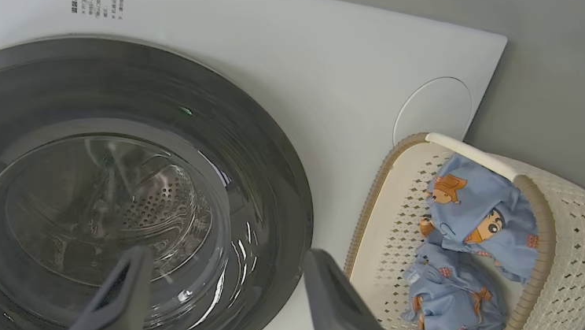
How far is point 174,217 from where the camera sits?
1.648 ft

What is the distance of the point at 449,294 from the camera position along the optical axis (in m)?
0.46

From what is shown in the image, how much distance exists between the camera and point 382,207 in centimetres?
53.0

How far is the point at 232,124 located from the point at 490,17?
38.2 centimetres

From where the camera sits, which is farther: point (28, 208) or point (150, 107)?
point (28, 208)

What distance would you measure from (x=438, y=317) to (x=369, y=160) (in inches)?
7.59

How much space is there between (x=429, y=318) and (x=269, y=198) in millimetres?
227

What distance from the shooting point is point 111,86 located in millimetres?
328

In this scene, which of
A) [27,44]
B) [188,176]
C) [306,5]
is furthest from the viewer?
[188,176]

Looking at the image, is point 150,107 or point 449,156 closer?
point 150,107

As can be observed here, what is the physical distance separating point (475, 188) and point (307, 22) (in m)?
0.23

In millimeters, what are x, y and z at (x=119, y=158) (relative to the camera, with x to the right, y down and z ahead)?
(-202, -9, 435)

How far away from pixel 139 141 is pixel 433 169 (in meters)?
0.35

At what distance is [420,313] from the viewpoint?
0.50m

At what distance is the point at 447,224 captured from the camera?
43.4cm

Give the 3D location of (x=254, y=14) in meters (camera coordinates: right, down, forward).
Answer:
(-0.037, -0.144, 0.388)

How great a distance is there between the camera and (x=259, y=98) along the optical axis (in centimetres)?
42.5

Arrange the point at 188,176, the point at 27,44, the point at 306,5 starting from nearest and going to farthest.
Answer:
the point at 27,44 < the point at 306,5 < the point at 188,176

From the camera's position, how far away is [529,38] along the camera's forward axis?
1.667ft

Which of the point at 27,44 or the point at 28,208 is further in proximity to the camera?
the point at 28,208

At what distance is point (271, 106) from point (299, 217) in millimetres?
129

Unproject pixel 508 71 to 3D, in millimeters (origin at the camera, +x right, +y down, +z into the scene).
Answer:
(252, -110, 527)

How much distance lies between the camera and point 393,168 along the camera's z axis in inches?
19.91
